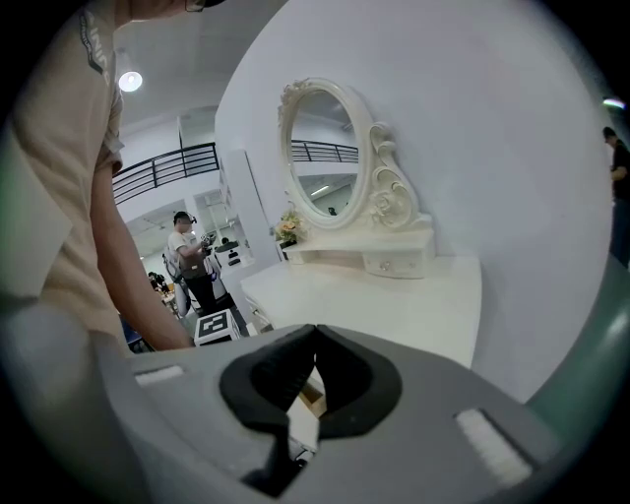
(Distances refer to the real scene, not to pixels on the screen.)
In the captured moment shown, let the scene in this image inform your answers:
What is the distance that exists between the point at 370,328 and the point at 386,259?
183 millimetres

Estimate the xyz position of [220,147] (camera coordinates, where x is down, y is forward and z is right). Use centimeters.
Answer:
(-207.8, 230.2, -189.8)

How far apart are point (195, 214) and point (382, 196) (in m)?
3.547

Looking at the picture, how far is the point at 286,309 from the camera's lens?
0.403 m

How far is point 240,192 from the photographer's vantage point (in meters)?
1.316

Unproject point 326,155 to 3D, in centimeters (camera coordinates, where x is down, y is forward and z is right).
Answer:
(-42.9, 59.4, 4.9)

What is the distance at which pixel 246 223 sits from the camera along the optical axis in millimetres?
1357

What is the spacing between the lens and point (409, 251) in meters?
0.303

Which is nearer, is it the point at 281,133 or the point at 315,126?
the point at 315,126

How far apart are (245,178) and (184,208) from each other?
2.438m

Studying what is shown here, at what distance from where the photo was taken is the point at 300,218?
2.739 ft

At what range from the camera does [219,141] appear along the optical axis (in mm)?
2273

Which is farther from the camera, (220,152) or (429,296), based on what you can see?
(220,152)

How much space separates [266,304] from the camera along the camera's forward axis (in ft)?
1.542

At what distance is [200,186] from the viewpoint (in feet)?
8.573

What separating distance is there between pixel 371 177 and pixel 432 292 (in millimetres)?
365

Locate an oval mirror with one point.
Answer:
[330, 152]

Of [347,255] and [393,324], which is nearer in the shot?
[393,324]
